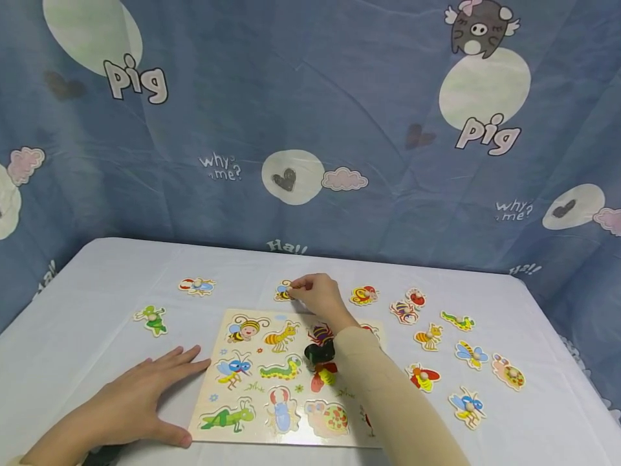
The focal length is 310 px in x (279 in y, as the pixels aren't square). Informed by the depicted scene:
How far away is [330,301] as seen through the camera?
52.3 centimetres

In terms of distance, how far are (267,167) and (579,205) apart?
2.198 feet

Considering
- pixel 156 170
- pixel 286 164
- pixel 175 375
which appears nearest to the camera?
pixel 175 375

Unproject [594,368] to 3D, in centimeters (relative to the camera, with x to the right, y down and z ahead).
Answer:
(57.6, 30.5, 60.6)

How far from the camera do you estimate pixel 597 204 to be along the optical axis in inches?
25.04

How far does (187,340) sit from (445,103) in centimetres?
62.1

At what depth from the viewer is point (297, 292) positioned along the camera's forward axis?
2.063ft

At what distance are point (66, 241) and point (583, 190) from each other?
3.521 ft

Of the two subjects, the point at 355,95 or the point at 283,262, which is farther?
the point at 283,262

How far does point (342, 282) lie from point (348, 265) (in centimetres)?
6.8

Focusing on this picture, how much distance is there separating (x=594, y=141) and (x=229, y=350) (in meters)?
0.77

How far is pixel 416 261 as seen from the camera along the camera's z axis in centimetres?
75.8

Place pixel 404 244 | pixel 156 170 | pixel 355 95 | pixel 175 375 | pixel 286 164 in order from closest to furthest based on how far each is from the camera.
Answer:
pixel 175 375 < pixel 355 95 < pixel 286 164 < pixel 156 170 < pixel 404 244

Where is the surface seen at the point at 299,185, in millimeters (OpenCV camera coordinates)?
(-21, -104, 624)

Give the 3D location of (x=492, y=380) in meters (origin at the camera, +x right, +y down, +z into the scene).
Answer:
(0.315, 0.283, 0.526)

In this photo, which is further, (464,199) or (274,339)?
(464,199)

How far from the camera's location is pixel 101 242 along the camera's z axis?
71.4 cm

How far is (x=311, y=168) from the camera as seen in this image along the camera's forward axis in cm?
59.9

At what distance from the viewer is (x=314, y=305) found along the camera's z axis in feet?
1.75

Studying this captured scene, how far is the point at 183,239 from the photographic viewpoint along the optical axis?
76.0cm

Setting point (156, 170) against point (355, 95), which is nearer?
point (355, 95)

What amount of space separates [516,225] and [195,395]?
2.311 feet

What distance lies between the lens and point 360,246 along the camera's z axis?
746mm
